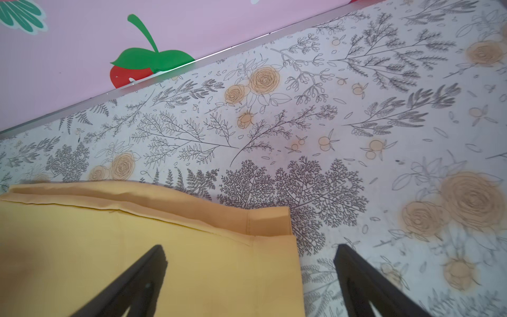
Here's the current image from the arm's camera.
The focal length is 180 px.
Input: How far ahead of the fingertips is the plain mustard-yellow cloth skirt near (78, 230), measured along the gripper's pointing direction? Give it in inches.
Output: 3 in in the pointing direction.
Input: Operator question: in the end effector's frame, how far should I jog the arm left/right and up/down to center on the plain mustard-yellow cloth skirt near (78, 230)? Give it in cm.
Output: Move 21 cm left and 8 cm down.
